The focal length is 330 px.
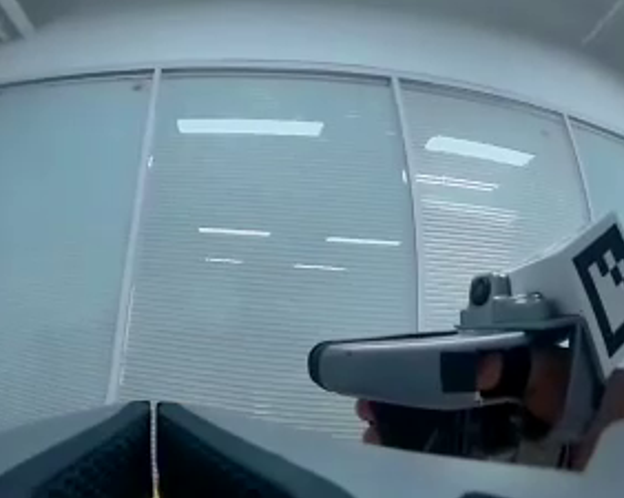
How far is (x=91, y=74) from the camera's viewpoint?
4.124ft

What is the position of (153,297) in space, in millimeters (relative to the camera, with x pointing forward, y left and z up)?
(1113, 553, -184)

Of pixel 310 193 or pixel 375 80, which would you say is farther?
pixel 375 80

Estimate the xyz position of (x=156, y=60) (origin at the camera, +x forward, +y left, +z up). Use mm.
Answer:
(1347, 660, 914)

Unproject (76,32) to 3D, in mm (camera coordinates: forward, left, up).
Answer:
(1298, 1137, 1223)

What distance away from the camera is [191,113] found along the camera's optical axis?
132.9 cm

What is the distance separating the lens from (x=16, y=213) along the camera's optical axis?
1.033 meters

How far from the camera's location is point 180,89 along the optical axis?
134.8 centimetres

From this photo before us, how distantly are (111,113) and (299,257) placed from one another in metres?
1.036

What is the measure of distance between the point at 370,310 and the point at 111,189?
110.9cm

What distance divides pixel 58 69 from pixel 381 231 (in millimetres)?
1691

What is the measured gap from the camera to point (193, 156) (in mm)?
1281

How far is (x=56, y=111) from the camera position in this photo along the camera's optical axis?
1.183 metres

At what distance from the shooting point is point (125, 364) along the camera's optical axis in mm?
1029

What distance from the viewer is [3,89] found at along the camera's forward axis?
44.71 inches

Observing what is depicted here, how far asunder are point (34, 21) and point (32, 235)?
1.416 meters

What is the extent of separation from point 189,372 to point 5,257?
0.926 metres

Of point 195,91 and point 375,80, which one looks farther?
point 375,80

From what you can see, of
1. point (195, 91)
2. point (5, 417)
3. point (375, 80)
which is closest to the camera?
point (5, 417)

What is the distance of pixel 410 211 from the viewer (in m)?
1.434

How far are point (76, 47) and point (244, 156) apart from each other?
1118mm

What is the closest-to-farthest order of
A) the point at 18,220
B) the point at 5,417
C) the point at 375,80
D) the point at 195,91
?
the point at 5,417 < the point at 18,220 < the point at 195,91 < the point at 375,80

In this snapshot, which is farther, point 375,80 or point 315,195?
point 375,80
